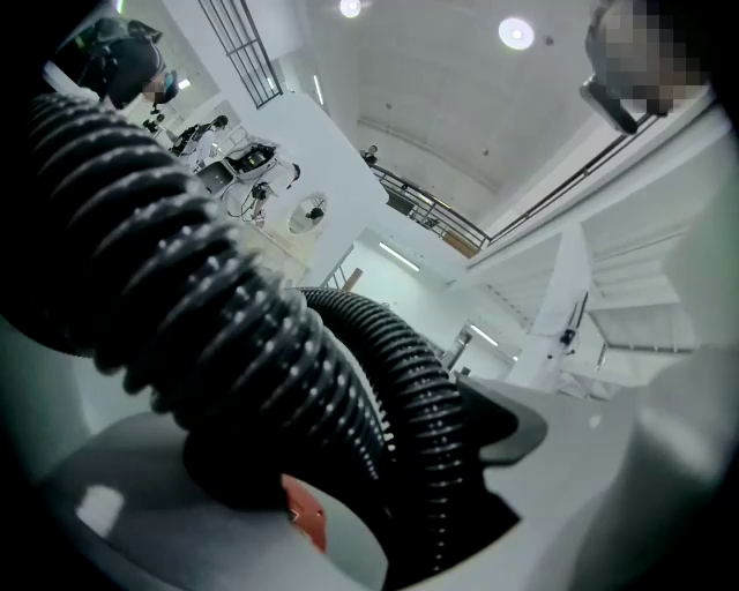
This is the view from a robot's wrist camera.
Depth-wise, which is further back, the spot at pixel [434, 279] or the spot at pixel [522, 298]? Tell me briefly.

The spot at pixel [434, 279], by depth.

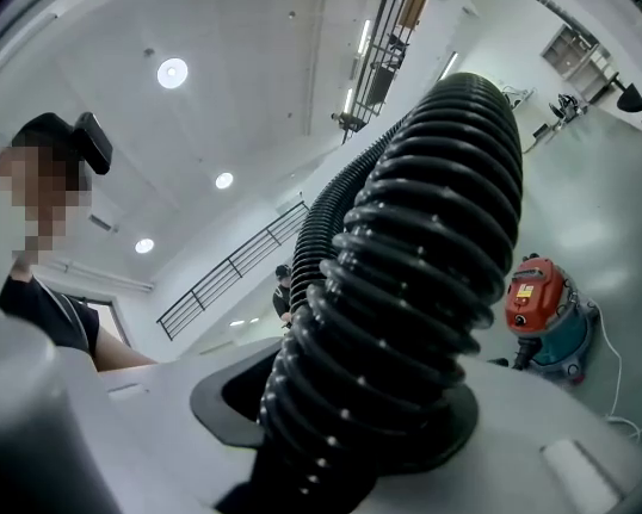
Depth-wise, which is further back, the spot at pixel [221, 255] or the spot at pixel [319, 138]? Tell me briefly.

The spot at pixel [319, 138], by depth.

